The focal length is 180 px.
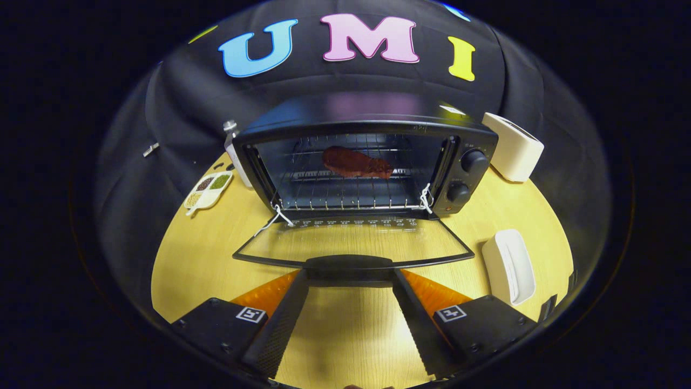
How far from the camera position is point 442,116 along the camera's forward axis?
16.9 centimetres

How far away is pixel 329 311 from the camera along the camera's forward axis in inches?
7.43

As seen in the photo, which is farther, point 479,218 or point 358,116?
point 479,218

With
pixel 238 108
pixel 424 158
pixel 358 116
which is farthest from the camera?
pixel 238 108

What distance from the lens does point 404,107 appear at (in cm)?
19.0

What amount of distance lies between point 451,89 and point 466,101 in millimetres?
110

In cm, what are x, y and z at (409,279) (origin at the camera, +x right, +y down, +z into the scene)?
(4.5, 6.9, 12.1)

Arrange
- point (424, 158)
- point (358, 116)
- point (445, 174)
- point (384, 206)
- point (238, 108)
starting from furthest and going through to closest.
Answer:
1. point (238, 108)
2. point (384, 206)
3. point (424, 158)
4. point (445, 174)
5. point (358, 116)

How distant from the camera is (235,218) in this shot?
0.31 meters

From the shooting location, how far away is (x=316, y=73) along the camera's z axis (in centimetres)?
44.4

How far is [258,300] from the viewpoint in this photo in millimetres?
84

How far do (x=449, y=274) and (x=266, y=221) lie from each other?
32.5cm

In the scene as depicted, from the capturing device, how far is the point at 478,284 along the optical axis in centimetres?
18.5

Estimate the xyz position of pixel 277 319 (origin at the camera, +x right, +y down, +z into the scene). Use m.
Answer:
(-0.039, 0.071, 0.067)

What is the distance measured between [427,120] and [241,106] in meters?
0.68

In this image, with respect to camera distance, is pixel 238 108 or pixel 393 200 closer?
pixel 393 200

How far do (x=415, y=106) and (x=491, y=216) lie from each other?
0.910 ft

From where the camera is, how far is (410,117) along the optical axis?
0.16 m

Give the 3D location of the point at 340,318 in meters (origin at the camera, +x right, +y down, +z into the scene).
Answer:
(-0.013, 0.173, 0.181)

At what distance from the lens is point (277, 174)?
0.851ft

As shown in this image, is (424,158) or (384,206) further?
(384,206)

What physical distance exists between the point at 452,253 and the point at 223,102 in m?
0.87

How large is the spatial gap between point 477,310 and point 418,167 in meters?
0.27
